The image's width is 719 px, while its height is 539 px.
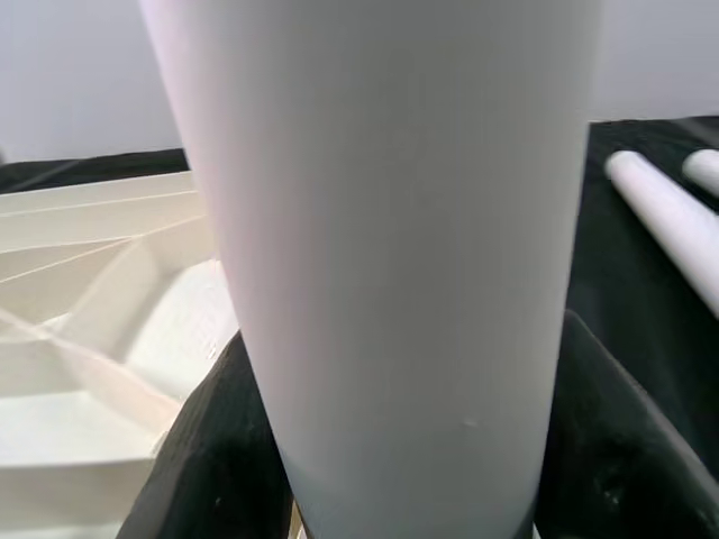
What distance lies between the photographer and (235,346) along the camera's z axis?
0.071 meters

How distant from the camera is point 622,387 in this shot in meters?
0.060

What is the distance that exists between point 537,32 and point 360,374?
4.2 cm

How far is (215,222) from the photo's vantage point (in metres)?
0.060

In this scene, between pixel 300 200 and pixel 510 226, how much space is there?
0.026 m

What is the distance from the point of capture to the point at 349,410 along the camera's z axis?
0.055m

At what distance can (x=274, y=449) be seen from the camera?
0.202ft

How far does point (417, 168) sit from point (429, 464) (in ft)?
0.117

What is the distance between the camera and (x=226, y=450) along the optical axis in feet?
0.188

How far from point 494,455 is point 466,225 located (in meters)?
0.029

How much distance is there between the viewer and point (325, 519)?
62mm

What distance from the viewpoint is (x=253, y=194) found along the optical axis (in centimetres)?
5.5

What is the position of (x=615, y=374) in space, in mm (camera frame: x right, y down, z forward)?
(36, 16, 62)

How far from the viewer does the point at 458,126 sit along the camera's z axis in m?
0.049

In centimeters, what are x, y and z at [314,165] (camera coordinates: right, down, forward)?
(-0.5, -1.1, 5.0)

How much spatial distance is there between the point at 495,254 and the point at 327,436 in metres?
0.031

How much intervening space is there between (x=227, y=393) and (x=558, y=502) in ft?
0.154

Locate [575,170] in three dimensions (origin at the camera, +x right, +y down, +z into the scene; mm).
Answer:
(28, -12, 58)
